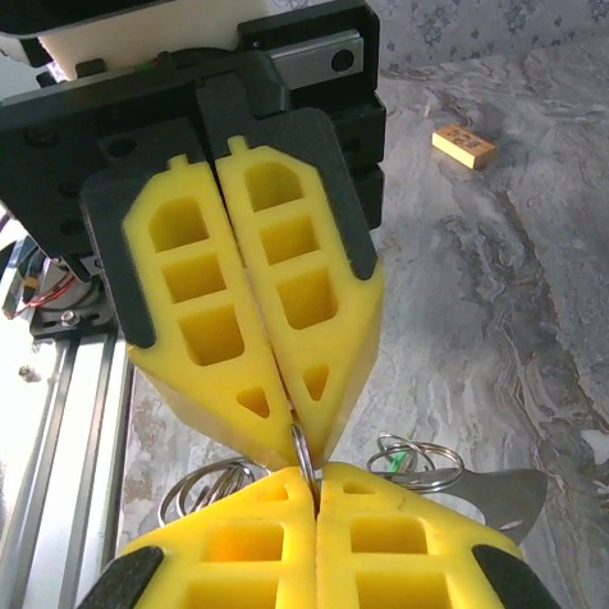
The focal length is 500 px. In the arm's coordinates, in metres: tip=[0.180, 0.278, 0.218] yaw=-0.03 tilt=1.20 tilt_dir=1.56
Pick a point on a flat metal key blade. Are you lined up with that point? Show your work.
Flat metal key blade: at (500, 498)
Going straight down, the gripper lands: below the image
Error right in the image ≈ 0.092 m
Error up in the image ≈ 0.072 m
Image right, in the arm's axes = (cos(yaw), sin(yaw)) = (cos(-0.03), sin(-0.03)) = (1.000, -0.030)
Image up, in the arm's axes = (-sin(yaw), cos(yaw)) = (0.030, 1.000)
Move = error right × image right + error up × image up = 0.092 × (1.000, -0.030) + 0.072 × (0.030, 1.000) = (0.094, 0.069) m
New position = tip + move = (0.180, 0.278) + (0.094, 0.069) = (0.274, 0.347) m
Length of the move = √(0.094² + 0.069²) = 0.117 m
Lined up (within 0.02 m)? 0.117 ≥ 0.02, so no
